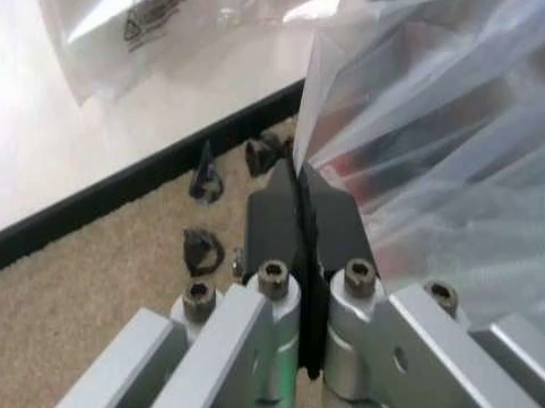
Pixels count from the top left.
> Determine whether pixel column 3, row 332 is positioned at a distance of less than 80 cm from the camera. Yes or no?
yes
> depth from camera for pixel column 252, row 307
8 cm
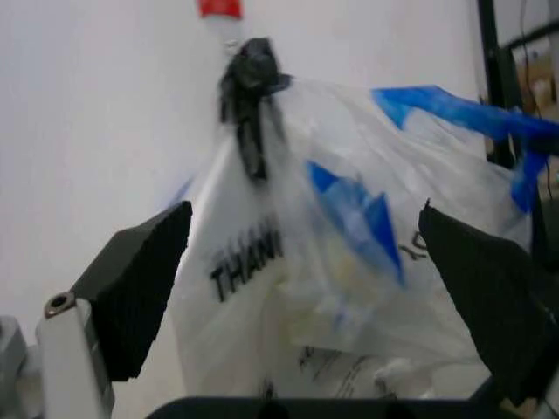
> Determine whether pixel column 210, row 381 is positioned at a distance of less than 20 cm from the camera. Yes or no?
no
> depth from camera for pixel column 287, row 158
38 cm
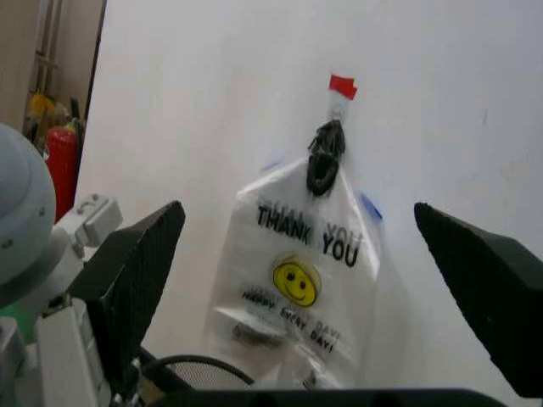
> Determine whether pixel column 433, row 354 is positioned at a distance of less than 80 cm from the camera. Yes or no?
yes
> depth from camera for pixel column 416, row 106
54 cm
